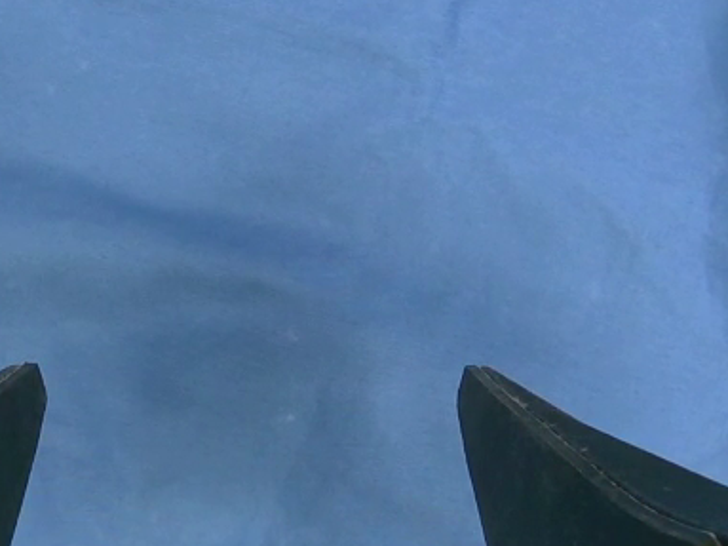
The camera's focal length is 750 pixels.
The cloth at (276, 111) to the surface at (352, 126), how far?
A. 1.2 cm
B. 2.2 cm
B

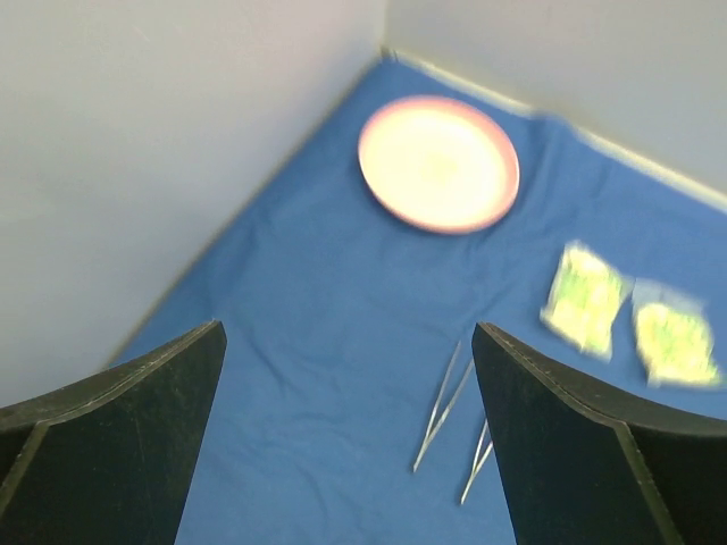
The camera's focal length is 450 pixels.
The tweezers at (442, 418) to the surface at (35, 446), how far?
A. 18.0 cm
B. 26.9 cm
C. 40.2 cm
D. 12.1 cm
C

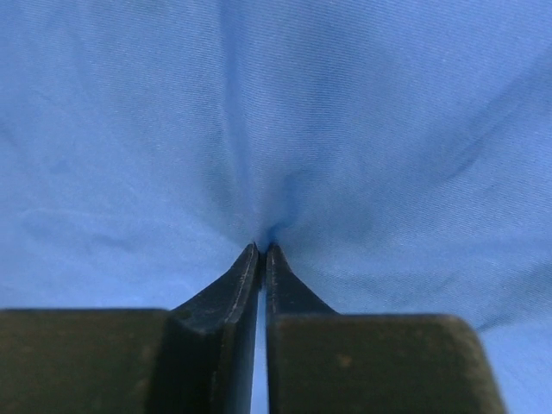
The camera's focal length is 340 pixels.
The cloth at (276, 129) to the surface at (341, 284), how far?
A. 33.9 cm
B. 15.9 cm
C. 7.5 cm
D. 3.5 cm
C

